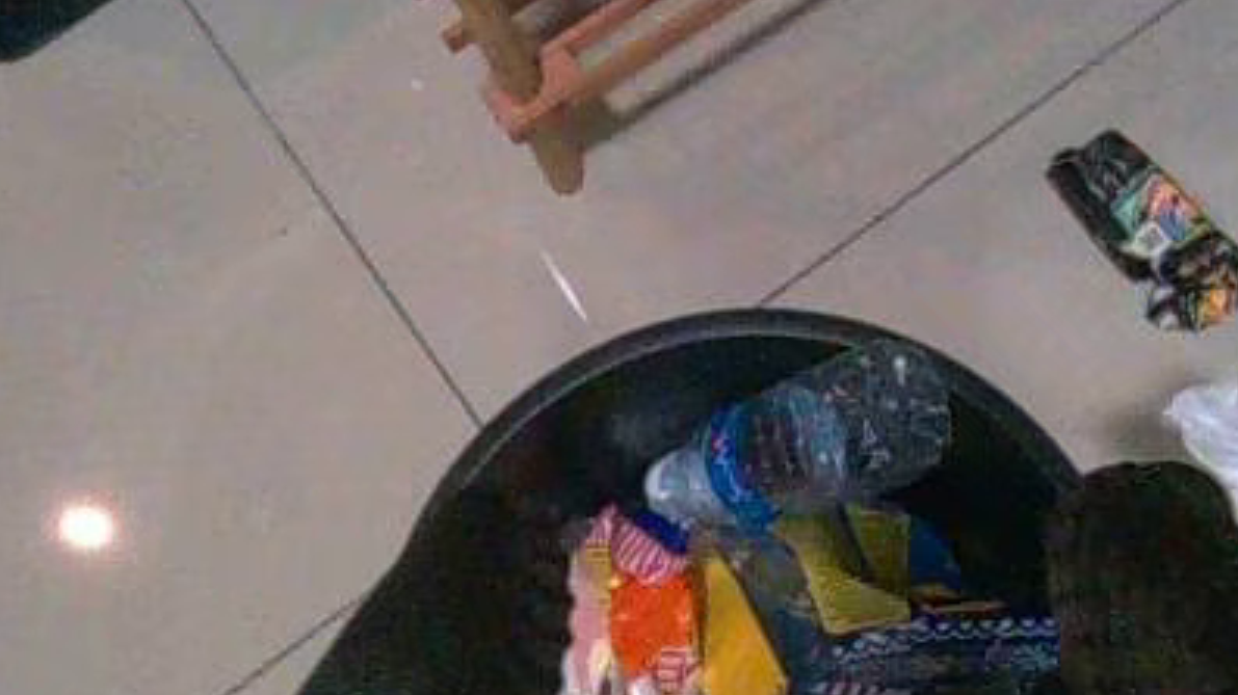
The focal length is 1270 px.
How much jaw opening does the small dark wrapper at pixel column 1158, row 235 require? Tell me briefly. About 0.052 m across.
Could you estimate how far the small dark wrapper at pixel column 1158, row 235 is from the camera? Tell me briefly. It's 0.671 m away.
What length does the small dark wrapper at pixel column 1158, row 235 have? Tell me briefly. It measures roughly 0.121 m.
